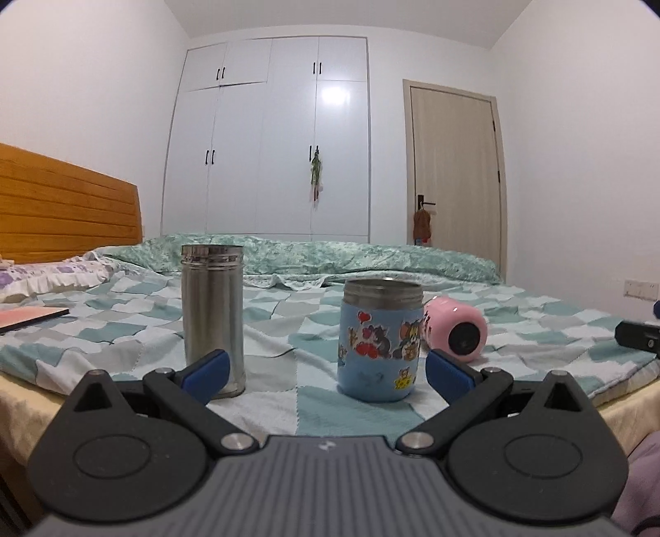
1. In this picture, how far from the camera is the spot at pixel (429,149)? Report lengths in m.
2.32 m
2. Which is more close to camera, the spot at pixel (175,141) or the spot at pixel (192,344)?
the spot at pixel (192,344)
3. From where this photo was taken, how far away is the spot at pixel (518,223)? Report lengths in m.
2.24 m
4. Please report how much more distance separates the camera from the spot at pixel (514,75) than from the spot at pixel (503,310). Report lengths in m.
1.31 m
